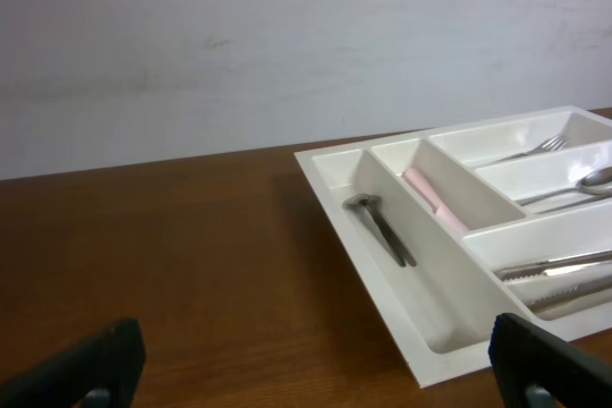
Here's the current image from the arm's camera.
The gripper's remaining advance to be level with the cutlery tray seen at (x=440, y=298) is 0.18 m.
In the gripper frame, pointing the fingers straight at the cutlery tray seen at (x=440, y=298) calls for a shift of 0.10 m to the right and 0.14 m down.
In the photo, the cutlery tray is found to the right of the gripper.
